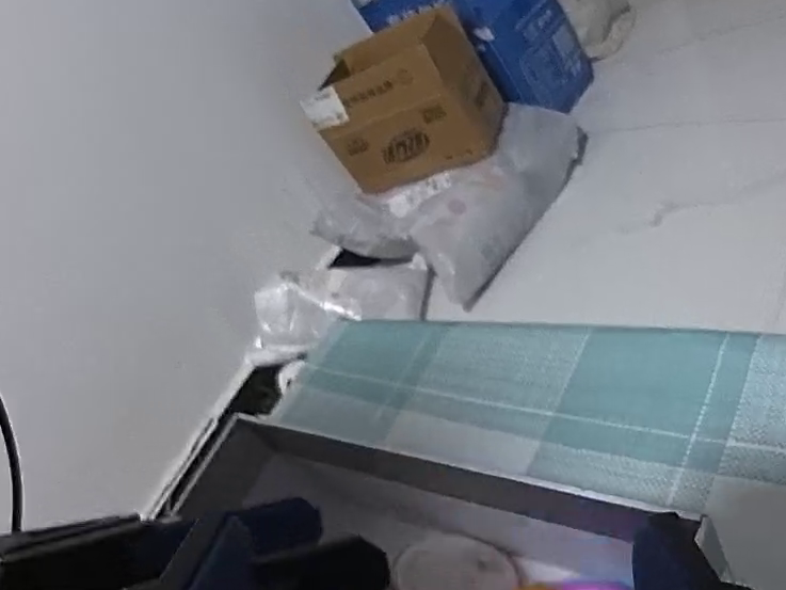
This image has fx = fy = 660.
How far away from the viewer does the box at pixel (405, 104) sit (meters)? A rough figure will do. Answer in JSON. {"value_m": 0.99}
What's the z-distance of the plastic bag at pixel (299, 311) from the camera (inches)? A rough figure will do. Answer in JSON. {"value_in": 41}
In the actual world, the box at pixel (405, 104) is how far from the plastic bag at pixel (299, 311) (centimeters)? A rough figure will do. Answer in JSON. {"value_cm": 37}
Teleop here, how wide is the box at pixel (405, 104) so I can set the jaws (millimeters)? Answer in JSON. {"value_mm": 289}
